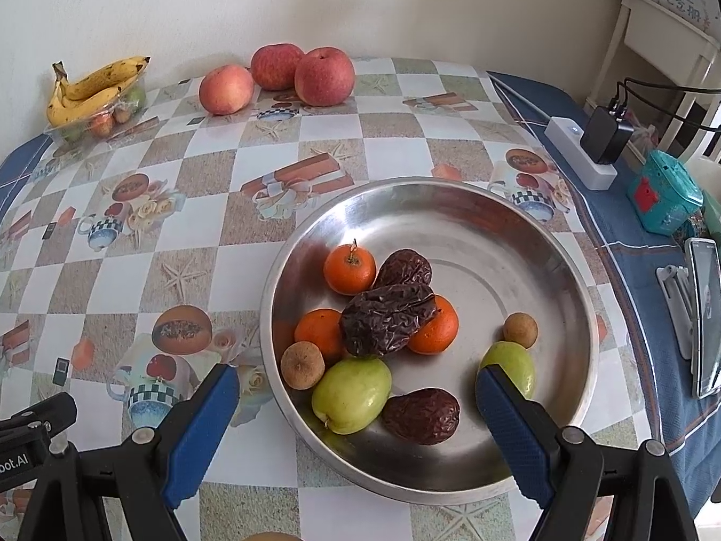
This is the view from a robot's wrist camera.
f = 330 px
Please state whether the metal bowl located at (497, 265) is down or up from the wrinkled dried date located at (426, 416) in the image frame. Up.
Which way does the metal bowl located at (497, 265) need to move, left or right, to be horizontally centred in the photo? Left.
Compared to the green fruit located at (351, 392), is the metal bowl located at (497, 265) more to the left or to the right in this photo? Right.
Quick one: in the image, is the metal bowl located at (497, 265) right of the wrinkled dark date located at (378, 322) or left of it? Right.
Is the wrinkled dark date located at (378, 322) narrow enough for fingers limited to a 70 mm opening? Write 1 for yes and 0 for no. 1
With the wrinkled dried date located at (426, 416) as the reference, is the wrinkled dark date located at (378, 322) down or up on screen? Up.
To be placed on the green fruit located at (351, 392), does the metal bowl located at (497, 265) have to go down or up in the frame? Down.
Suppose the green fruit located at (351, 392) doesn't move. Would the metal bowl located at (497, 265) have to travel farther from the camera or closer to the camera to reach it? Closer.
